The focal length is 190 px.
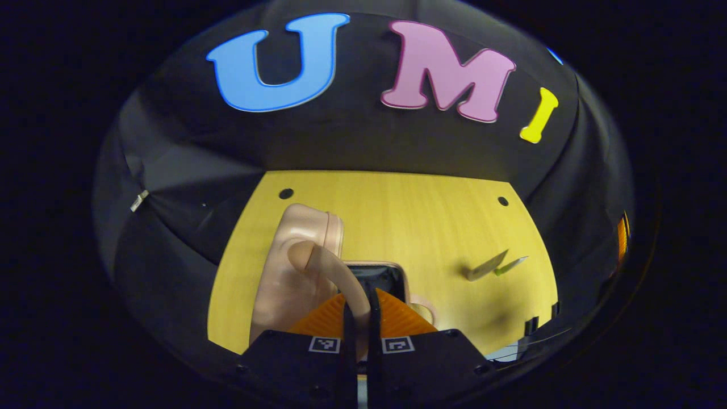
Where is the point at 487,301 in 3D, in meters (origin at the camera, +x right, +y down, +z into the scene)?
(0.323, 0.278, 0.325)

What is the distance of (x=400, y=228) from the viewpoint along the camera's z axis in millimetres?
484

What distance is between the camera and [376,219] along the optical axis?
0.501 metres

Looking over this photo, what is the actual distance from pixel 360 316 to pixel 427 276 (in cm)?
34.6

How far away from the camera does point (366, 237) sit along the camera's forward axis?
46.2 centimetres

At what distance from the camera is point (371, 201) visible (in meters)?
0.545

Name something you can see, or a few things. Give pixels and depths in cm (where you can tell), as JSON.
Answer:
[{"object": "tan tube", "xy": [487, 266], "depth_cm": 31.7}, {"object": "yellow table", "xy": [409, 216], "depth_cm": 51.1}, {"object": "small peach suitcase", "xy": [283, 273]}]

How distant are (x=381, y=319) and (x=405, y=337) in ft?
0.090

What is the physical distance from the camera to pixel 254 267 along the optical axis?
38.6 centimetres

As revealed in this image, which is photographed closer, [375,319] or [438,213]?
[375,319]

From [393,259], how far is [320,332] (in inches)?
14.26

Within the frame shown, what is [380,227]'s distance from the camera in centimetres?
48.5

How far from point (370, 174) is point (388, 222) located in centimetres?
22.7

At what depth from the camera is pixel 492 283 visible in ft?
1.179

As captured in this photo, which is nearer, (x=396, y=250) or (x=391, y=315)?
(x=391, y=315)

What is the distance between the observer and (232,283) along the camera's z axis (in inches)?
13.62

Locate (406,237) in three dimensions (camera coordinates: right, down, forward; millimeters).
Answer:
(116, 90, 465)

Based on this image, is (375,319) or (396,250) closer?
(375,319)
